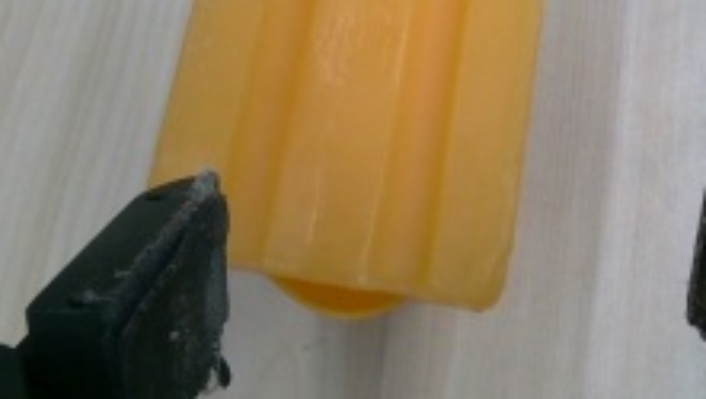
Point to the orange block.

(378, 33)

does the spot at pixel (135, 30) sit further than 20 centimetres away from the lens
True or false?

true

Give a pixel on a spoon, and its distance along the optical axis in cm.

I'd need a view that shows the spoon, and this one doesn't.

